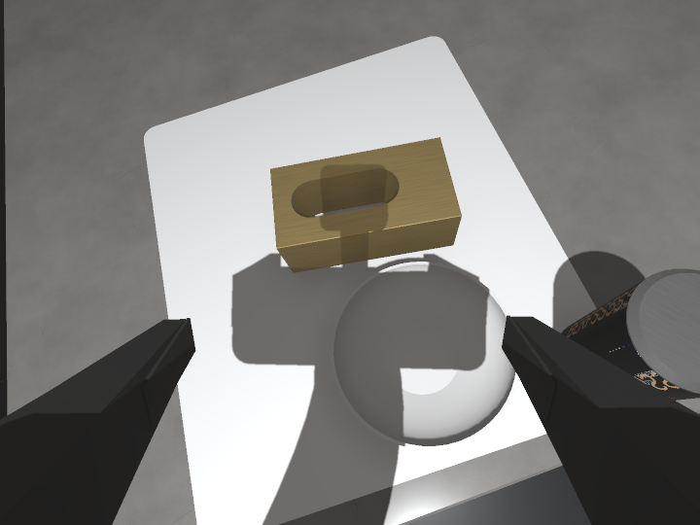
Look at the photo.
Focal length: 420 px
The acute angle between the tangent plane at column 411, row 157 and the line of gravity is 90 degrees.
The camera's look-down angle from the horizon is 67 degrees.
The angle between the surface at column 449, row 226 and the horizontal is 90 degrees.
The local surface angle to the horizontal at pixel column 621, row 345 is 90 degrees.
